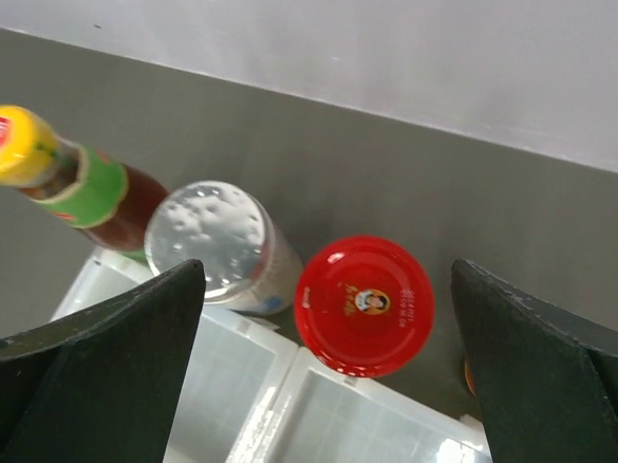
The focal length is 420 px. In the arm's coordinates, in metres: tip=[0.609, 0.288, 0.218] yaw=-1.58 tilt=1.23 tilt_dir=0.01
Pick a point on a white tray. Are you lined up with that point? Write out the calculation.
White tray: at (330, 418)
Where the gripper would land if lowered straight down: (333, 292)
Gap right in the picture ~ -0.008 m
Gap up in the picture ~ -0.069 m
Picture right, in the arm's axes = (cos(yaw), sin(yaw)) = (cos(-1.58), sin(-1.58)) = (-0.009, -1.000)
Picture up, in the arm's axes = (-sin(yaw), cos(yaw)) = (1.000, -0.009)
Move = gap right * picture right + gap up * picture up = -0.008 * (-0.009, -1.000) + (-0.069) * (1.000, -0.009) = (-0.069, 0.009) m
Goal = tip + move = (0.609, 0.288) + (-0.069, 0.009) = (0.540, 0.297) m
Length of the move = sqrt((-0.069)**2 + 0.009**2) = 0.070 m
Lined up (within 0.02 m)? 0.070 >= 0.02, so no
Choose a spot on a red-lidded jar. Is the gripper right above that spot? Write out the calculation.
Red-lidded jar: at (364, 298)
Where the gripper would land if lowered straight down: (333, 292)
Gap right in the picture ~ 0.015 m
Gap up in the picture ~ -0.003 m
Picture right, in the arm's axes = (cos(yaw), sin(yaw)) = (cos(-1.58), sin(-1.58)) = (-0.009, -1.000)
Picture up, in the arm's axes = (-sin(yaw), cos(yaw)) = (1.000, -0.009)
Move = gap right * picture right + gap up * picture up = 0.015 * (-0.009, -1.000) + (-0.003) * (1.000, -0.009) = (-0.003, -0.015) m
Goal = tip + move = (0.609, 0.288) + (-0.003, -0.015) = (0.606, 0.273) m
Length of the move = sqrt((-0.003)**2 + (-0.015)**2) = 0.015 m
Lined up (within 0.02 m)? 0.015 < 0.02, so yes
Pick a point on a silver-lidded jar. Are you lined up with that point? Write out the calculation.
Silver-lidded jar: at (209, 222)
Where the gripper would land if lowered straight down: (333, 292)
Gap right in the picture ~ -0.057 m
Gap up in the picture ~ 0.029 m
Picture right, in the arm's axes = (cos(yaw), sin(yaw)) = (cos(-1.58), sin(-1.58)) = (-0.009, -1.000)
Picture up, in the arm's axes = (-sin(yaw), cos(yaw)) = (1.000, -0.009)
Move = gap right * picture right + gap up * picture up = -0.057 * (-0.009, -1.000) + 0.029 * (1.000, -0.009) = (0.030, 0.057) m
Goal = tip + move = (0.609, 0.288) + (0.030, 0.057) = (0.639, 0.345) m
Length of the move = sqrt(0.030**2 + 0.057**2) = 0.064 m
Lined up (within 0.02 m)? 0.064 >= 0.02, so no
